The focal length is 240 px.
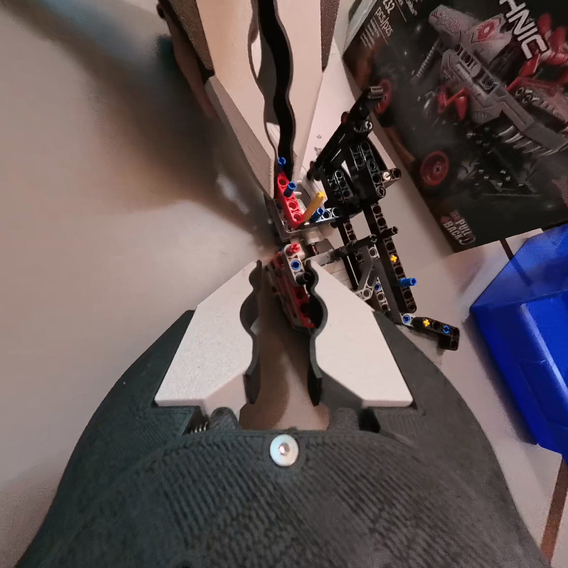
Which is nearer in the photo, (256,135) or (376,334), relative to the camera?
(376,334)

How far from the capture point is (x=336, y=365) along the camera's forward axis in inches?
2.83

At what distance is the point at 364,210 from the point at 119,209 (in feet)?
0.483

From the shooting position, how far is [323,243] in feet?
0.566

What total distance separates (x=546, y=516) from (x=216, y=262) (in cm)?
44.2

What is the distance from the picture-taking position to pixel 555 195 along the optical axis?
0.205 metres

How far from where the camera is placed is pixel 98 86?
14.6 centimetres

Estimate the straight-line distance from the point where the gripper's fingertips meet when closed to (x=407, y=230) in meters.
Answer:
0.175

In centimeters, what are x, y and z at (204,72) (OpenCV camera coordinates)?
(-3.6, -9.6, 10.8)

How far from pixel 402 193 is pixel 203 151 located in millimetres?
213

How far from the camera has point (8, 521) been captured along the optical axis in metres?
0.096

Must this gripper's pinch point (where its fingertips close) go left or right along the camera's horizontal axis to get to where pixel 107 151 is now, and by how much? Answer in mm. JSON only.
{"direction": "left", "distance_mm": 105}

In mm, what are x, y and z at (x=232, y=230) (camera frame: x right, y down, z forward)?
(-36, -38, 167)

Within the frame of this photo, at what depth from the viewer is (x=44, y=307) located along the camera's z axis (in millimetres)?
115

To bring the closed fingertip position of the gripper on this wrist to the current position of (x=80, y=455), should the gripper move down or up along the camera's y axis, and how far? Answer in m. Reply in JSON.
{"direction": "down", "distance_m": 0.052}

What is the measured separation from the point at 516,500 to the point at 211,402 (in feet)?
1.207

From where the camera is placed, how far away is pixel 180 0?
0.307ft

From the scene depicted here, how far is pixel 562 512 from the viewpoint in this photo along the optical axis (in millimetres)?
277

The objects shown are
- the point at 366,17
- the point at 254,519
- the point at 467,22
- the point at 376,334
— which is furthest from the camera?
the point at 366,17

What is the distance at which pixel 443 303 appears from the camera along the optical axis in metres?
0.259

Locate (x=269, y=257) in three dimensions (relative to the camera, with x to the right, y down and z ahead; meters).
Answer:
(-0.011, -0.020, 0.175)

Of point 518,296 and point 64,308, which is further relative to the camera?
point 518,296

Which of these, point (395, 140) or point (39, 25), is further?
point (395, 140)

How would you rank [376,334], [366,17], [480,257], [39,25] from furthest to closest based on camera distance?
[480,257] > [366,17] > [39,25] > [376,334]

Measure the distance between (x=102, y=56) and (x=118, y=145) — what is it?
63 mm

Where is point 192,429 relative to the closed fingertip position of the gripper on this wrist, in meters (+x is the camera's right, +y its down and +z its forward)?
(-0.023, 0.051, -0.093)

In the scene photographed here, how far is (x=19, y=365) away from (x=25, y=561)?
10.1cm
